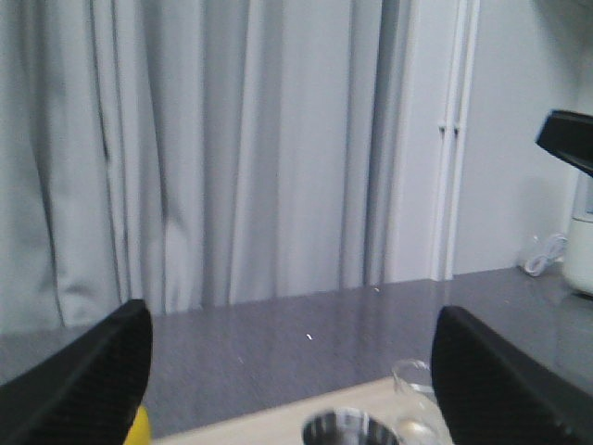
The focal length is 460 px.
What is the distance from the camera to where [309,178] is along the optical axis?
853 mm

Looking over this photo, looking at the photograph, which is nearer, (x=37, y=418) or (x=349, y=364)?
(x=37, y=418)

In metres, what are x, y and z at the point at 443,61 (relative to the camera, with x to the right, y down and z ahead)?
(0.318, -0.308, 0.998)

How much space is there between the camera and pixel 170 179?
0.718 meters

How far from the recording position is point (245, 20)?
0.734 metres

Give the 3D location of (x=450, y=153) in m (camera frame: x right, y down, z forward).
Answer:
(0.347, -0.113, 1.035)

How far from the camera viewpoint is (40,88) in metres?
0.614

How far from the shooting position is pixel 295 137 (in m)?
0.839

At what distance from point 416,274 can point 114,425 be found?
100.5 cm

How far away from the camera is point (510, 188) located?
46.65 inches

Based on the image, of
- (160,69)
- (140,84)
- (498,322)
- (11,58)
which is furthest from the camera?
(498,322)

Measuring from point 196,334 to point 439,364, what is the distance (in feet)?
1.933

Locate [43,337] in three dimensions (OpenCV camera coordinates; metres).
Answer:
(-0.334, 0.176, 0.606)

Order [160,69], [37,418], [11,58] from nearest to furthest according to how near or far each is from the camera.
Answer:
1. [37,418]
2. [11,58]
3. [160,69]

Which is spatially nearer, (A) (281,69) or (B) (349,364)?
(B) (349,364)

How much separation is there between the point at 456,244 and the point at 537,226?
329 mm

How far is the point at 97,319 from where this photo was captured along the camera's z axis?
67.0 centimetres

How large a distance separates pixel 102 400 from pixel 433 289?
0.949 m

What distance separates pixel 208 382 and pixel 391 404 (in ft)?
0.663

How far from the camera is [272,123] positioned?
0.805 m

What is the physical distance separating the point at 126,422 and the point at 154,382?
46.0 cm

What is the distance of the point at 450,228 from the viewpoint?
105.7 cm

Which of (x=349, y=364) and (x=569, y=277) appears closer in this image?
(x=349, y=364)
